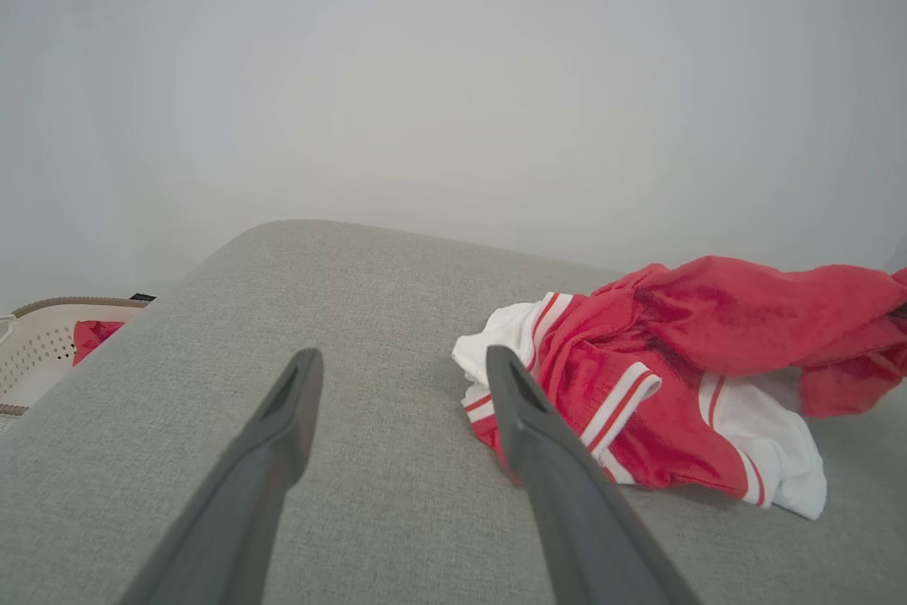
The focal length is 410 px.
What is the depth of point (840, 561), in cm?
21.3
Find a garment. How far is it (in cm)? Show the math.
Position in the image: (704, 431)
Endpoints: (699, 483), (701, 259)
Apparent size = √((701 - 699)² + (483 - 259)²) = 224 px
True size ≈ 13.6 cm
Distance = focal length · true size / apparent size = 410 · 13.6 / 224 = 24.9 cm
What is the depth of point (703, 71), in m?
0.532
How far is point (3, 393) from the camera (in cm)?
60.5
